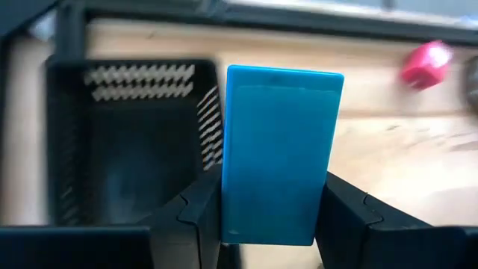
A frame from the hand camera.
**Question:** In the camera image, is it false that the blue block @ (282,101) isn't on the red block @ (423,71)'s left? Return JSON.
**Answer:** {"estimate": "yes"}

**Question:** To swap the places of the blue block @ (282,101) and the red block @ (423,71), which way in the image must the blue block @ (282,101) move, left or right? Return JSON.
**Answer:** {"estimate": "right"}

